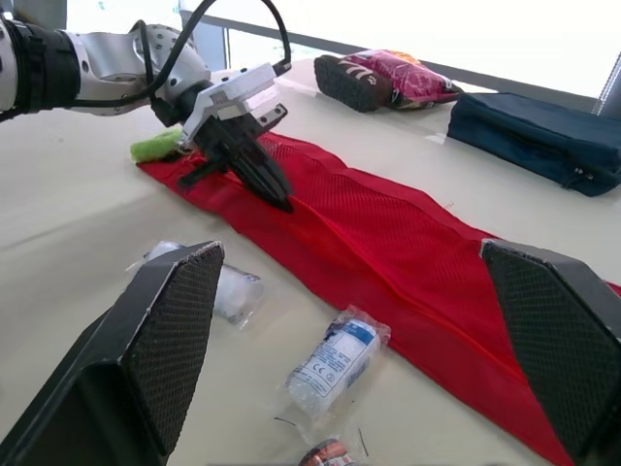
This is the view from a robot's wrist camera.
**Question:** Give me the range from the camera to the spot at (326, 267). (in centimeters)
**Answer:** 31.3cm

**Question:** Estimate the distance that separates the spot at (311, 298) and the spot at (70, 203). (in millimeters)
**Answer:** 274mm

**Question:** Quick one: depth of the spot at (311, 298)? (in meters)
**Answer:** 0.295m

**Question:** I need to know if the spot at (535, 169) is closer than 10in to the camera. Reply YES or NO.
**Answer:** NO

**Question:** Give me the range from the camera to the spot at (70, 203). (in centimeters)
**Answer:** 38.5cm

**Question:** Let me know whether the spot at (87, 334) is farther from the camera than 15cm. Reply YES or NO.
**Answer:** NO

